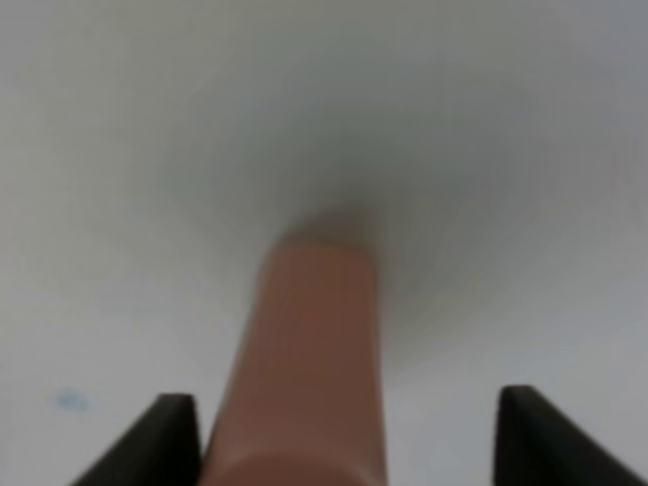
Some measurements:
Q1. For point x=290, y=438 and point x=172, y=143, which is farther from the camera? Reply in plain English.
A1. Point x=172, y=143 lies farther out.

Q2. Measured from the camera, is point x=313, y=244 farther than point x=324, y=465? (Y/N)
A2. Y

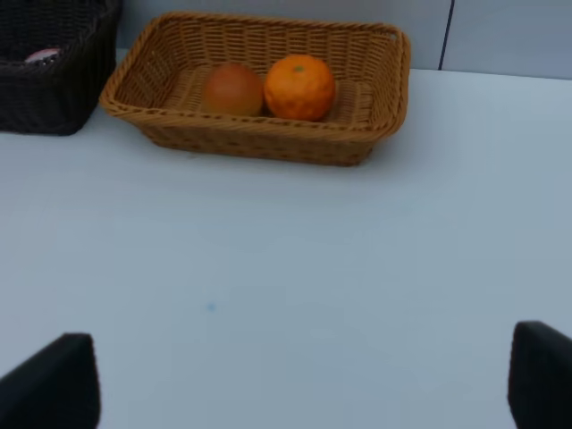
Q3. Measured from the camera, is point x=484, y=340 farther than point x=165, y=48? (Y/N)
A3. N

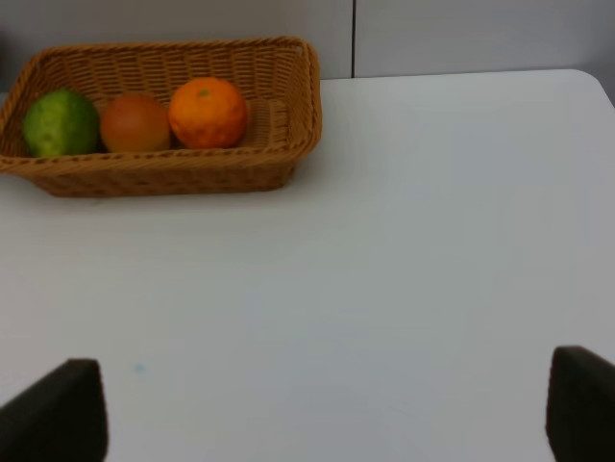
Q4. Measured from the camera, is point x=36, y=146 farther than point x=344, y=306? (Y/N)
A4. Y

